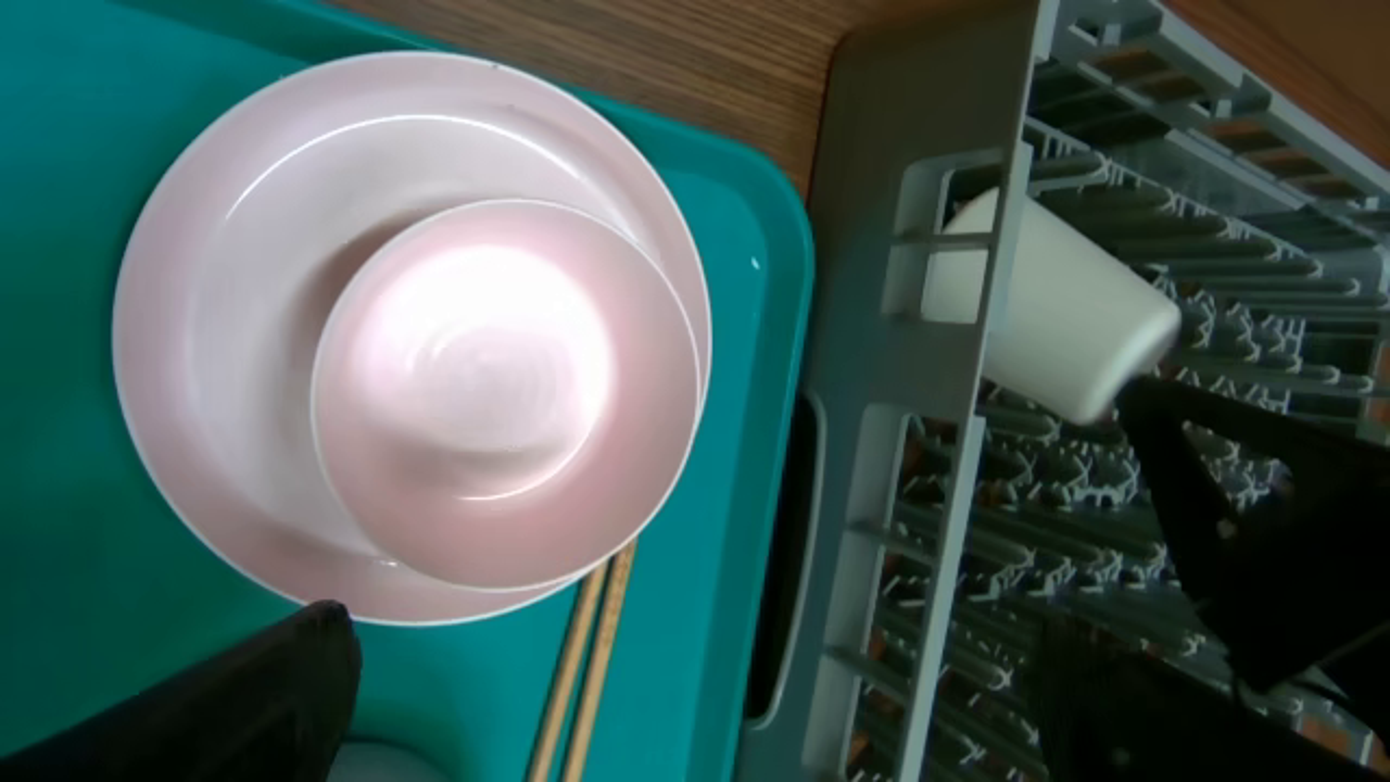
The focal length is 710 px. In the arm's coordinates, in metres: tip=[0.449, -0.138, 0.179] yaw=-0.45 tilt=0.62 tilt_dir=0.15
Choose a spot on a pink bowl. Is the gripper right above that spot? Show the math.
Pink bowl: at (509, 400)
Where the gripper would land: (440, 435)
Gap right in the image ≈ 0.024 m
Gap up in the image ≈ 0.010 m
Image right, in the arm's axes = (cos(yaw), sin(yaw)) = (cos(-0.45), sin(-0.45)) = (0.900, -0.435)
Image up, in the arm's axes = (-sin(yaw), cos(yaw)) = (0.435, 0.900)
Move = gap right · image right + gap up · image up = 0.024 · (0.900, -0.435) + 0.010 · (0.435, 0.900) = (0.026, -0.001) m
Target = tip + move = (0.449, -0.138) + (0.026, -0.001) = (0.475, -0.139) m
Length of the move = √(0.026² + (-0.001)²) = 0.026 m
Lined up (within 0.02 m)? 0.026 ≥ 0.02, so no
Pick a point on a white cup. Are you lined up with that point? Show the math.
White cup: at (1089, 333)
Where the gripper would land: (440, 435)
Gap right in the image ≈ 0.211 m
Gap up in the image ≈ 0.037 m
Image right, in the arm's axes = (cos(yaw), sin(yaw)) = (cos(-0.45), sin(-0.45)) = (0.900, -0.435)
Image up, in the arm's axes = (-sin(yaw), cos(yaw)) = (0.435, 0.900)
Move = gap right · image right + gap up · image up = 0.211 · (0.900, -0.435) + 0.037 · (0.435, 0.900) = (0.206, -0.058) m
Target = tip + move = (0.449, -0.138) + (0.206, -0.058) = (0.655, -0.196) m
Length of the move = √(0.206² + (-0.058)²) = 0.214 m
Lined up (within 0.02 m)? 0.214 ≥ 0.02, so no
